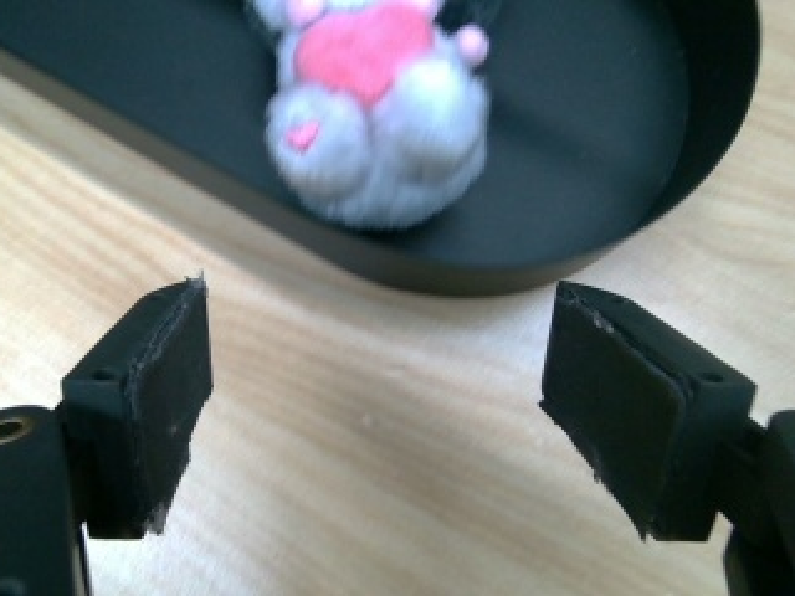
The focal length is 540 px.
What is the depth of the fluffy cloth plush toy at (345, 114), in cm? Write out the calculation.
Physical span: about 4.8 cm
Endpoints: (269, 114), (485, 114)
Span in pixels = 485 - 269 = 216 px
Distance = focal length * physical span / span in pixels = 540 * 4.8 / 216 = 12.0 cm
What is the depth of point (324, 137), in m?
0.119
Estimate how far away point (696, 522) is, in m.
0.073
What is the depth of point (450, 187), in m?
0.130
